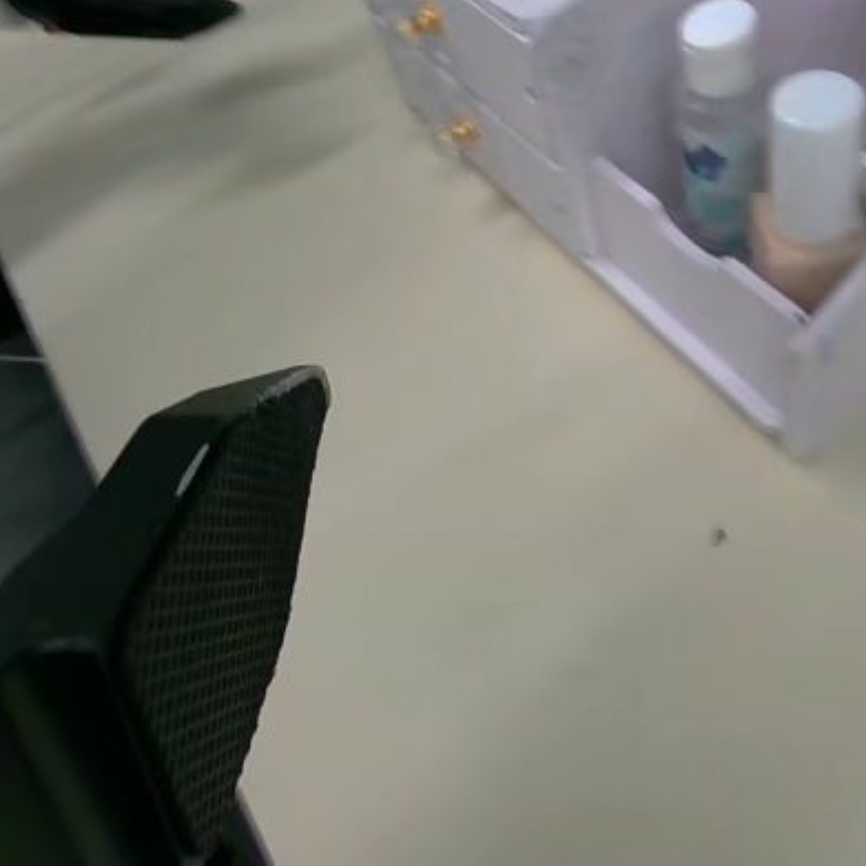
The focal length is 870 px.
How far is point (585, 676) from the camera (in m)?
0.26
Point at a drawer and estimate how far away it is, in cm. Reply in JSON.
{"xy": [415, 3], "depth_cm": 33.8}
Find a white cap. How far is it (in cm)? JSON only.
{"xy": [818, 107], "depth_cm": 22.1}
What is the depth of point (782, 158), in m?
0.23
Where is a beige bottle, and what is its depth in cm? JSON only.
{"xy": [809, 224], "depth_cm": 24.3}
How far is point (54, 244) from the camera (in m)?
0.43
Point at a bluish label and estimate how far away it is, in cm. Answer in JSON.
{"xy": [720, 167], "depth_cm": 28.2}
